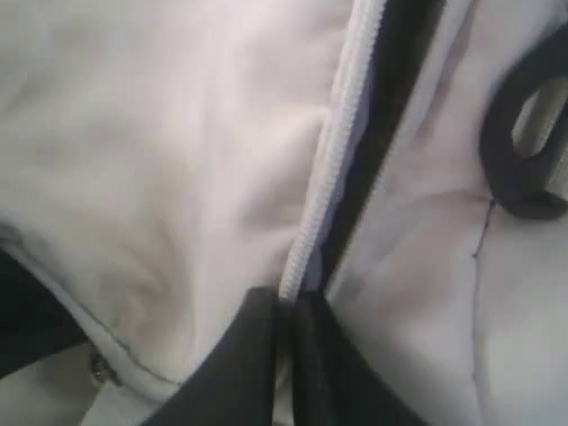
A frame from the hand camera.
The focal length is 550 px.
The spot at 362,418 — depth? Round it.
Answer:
Roughly 7 centimeters.
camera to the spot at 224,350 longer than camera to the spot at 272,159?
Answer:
Nope.
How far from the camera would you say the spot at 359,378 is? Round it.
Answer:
Roughly 8 centimeters.
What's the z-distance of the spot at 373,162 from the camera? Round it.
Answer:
Roughly 11 centimeters.
